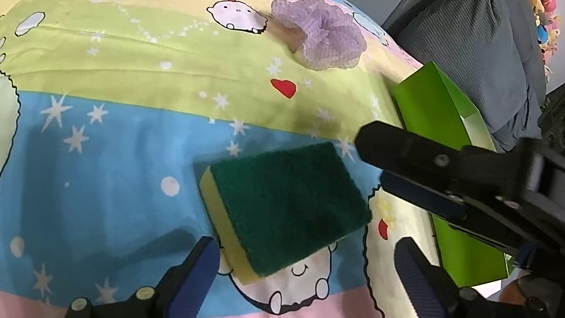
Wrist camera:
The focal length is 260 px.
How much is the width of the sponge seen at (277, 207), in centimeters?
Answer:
6.0 centimeters or so.
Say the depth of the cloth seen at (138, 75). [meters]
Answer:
About 0.142 meters from the camera.
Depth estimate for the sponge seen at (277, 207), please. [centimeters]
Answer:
Looks like 13.1 centimeters.
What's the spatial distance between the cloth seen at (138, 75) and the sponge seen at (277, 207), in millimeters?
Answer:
Roughly 133 millimeters.
